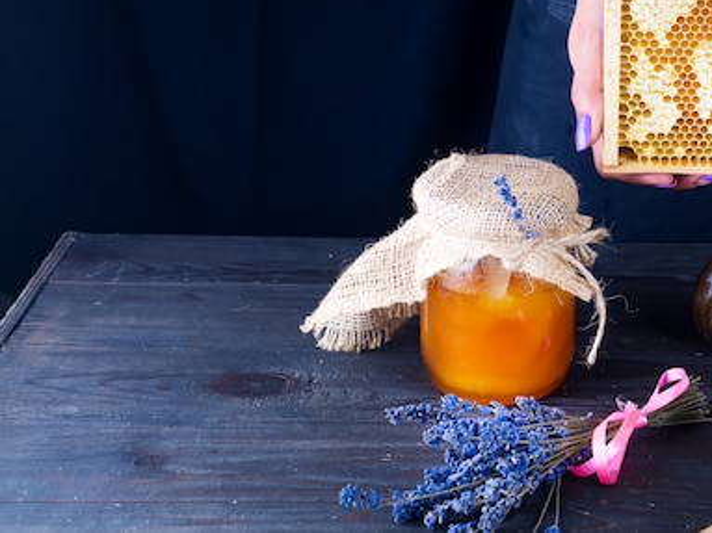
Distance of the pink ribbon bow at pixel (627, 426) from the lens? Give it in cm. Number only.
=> 111.8
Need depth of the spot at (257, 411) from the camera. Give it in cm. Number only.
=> 115.5
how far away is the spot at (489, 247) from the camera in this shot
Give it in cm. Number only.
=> 113.0
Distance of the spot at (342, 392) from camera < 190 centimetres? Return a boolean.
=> True
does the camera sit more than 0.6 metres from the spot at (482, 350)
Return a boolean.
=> True
